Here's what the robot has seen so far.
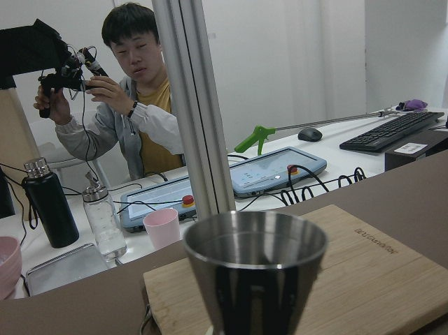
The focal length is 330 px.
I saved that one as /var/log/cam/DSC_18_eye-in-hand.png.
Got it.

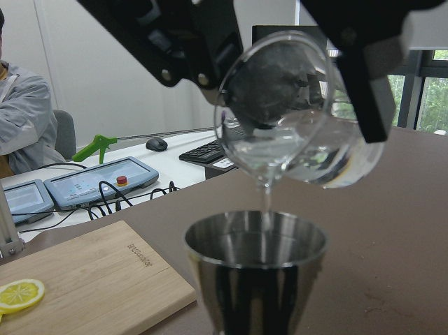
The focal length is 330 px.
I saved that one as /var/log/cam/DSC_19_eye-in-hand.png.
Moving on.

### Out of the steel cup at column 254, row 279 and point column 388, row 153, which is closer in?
steel cup at column 254, row 279

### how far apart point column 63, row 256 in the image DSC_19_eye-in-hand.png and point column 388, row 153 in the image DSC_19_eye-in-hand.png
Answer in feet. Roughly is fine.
3

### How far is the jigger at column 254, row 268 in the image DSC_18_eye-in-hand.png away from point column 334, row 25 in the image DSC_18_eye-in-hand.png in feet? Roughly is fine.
8

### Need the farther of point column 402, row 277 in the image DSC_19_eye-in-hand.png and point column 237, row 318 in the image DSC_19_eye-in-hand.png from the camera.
point column 402, row 277 in the image DSC_19_eye-in-hand.png

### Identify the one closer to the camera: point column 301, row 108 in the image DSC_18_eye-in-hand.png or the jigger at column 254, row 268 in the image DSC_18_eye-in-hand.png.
jigger at column 254, row 268 in the image DSC_18_eye-in-hand.png

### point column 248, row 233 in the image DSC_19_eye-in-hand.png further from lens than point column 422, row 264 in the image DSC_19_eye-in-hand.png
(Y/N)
N

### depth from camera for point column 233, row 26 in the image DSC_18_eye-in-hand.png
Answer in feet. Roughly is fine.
8

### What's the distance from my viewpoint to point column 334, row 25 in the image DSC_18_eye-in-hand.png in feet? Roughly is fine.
7

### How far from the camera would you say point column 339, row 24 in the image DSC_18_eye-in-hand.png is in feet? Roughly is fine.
7

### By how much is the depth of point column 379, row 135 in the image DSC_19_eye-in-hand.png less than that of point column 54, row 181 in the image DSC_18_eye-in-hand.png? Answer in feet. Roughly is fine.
2

